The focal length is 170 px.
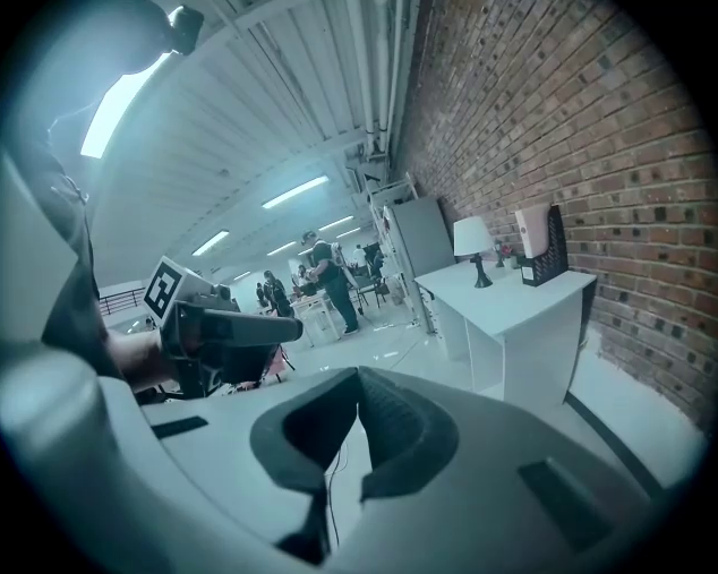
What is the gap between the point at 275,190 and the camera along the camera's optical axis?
2544 mm

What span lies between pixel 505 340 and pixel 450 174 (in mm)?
1439

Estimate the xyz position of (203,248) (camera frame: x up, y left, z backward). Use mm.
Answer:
(807, 3257, -2795)

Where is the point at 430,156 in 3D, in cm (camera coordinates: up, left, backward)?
(130.2, -72.1, -139.4)

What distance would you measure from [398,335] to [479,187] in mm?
1788

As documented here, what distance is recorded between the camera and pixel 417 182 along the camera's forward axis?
203.6cm

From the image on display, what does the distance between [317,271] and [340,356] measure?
123.3cm

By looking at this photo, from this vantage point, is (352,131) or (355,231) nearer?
(352,131)

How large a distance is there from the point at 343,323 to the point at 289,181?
2.636 m

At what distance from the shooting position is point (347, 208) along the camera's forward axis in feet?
11.280

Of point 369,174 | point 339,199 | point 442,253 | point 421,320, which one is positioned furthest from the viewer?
point 339,199

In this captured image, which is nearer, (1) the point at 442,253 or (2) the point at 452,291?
(2) the point at 452,291

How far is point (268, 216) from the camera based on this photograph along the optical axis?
3294 millimetres

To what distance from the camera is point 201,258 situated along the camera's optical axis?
3291 millimetres

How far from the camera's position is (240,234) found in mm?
3322

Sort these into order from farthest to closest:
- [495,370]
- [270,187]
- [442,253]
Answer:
[270,187] → [442,253] → [495,370]

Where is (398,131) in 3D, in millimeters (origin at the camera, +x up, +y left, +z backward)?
(2058, -522, -1778)

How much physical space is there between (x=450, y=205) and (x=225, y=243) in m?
4.370

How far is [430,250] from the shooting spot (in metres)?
1.704

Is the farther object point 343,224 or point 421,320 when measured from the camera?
point 343,224

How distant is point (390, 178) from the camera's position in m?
2.967

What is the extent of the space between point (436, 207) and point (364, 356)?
1.833 m

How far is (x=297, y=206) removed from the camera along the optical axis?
337.8 centimetres
